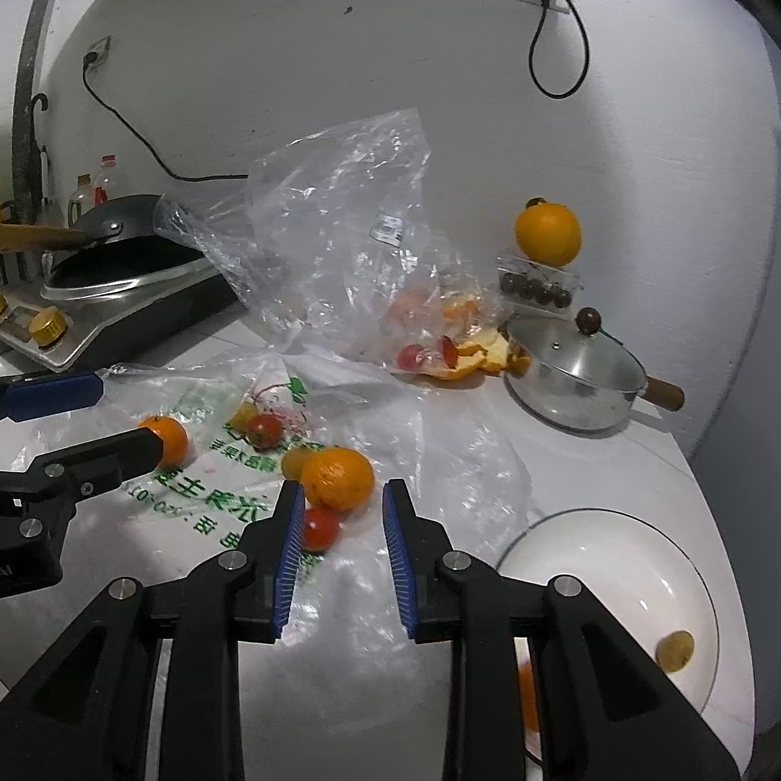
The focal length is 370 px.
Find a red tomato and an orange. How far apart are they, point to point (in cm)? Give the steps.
Red tomato: pixel (319, 532), depth ~ 19.7 cm
Orange: pixel (336, 476), depth ~ 21.0 cm
Difference in the image plane ~ 3.1 cm
Depth difference = 21.0 - 19.7 = 1.3 cm
Total distance = sqrt(difference in the image plane**2 + depth difference**2) = sqrt(3.1**2 + 1.3**2) = 3.4 cm
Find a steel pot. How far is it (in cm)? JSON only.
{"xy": [580, 381], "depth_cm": 27.8}
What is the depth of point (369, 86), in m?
0.451
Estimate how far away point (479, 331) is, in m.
0.426
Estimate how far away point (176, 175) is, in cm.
61.7
